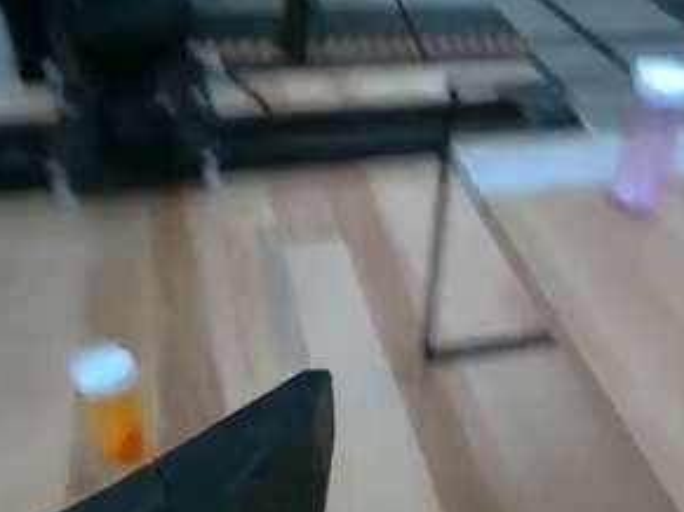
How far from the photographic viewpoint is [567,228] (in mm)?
324

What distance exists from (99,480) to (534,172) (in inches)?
10.66

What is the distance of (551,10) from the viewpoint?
11.404 feet

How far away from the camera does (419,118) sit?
722mm

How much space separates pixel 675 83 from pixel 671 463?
0.166m

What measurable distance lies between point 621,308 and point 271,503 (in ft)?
0.754

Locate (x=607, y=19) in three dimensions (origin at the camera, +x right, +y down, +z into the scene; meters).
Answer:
(1.238, -1.102, 3.433)

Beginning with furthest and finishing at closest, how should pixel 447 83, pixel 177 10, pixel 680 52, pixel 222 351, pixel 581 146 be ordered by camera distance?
pixel 680 52, pixel 447 83, pixel 177 10, pixel 222 351, pixel 581 146

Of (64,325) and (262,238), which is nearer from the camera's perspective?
(64,325)

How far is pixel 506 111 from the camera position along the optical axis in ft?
2.382

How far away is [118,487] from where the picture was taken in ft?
0.238

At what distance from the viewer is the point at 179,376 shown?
1.546ft

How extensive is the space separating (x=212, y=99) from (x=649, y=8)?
343.4cm

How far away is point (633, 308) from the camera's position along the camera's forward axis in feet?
0.917

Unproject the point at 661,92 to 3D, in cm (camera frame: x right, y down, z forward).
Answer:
(13.4, -6.8, 30.4)

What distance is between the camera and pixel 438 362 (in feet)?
1.565

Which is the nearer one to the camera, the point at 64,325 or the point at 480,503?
the point at 480,503

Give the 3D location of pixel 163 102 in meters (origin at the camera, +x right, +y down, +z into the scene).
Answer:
(-0.133, -0.117, 0.614)

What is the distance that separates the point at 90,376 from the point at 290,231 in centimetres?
24.2

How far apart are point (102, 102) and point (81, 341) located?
19.9cm

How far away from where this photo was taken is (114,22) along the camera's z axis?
54.4 cm

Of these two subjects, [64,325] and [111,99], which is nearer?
[64,325]

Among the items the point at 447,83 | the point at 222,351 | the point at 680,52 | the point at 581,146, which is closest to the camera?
the point at 581,146
